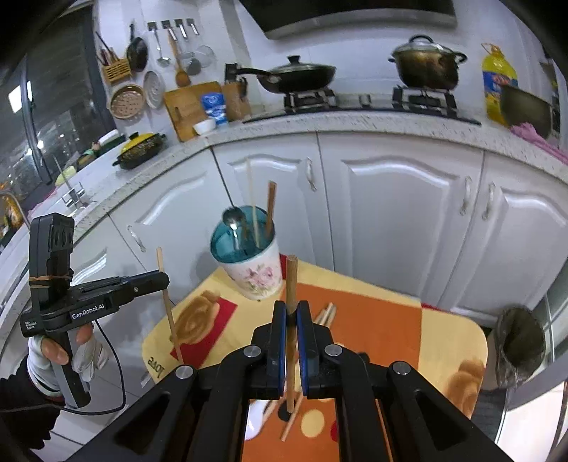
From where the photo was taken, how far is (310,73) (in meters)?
0.566

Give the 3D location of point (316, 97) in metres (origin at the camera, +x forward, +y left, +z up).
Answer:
(0.704, -0.120, 0.609)

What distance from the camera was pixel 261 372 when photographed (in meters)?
0.072

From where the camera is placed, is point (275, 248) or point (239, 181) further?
point (239, 181)

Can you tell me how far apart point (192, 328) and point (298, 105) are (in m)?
0.818

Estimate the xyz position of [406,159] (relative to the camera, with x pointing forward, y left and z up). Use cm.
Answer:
(44.3, -29.5, 22.6)

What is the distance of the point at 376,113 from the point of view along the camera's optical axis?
1.340 feet

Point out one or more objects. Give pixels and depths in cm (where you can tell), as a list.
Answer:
- dark bin [520, 341]
- brown wooden chopstick [292, 281]: 11.3 cm

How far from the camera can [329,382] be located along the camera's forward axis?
0.224 ft

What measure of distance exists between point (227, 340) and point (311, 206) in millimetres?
510

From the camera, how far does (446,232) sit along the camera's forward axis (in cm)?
49.6

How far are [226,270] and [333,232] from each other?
0.474 meters

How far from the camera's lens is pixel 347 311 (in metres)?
0.354

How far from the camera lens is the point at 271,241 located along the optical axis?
35.7cm

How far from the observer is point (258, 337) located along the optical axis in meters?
0.091

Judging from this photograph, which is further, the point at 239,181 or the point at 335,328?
the point at 239,181

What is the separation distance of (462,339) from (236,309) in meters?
0.416

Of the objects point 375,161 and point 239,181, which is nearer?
point 375,161
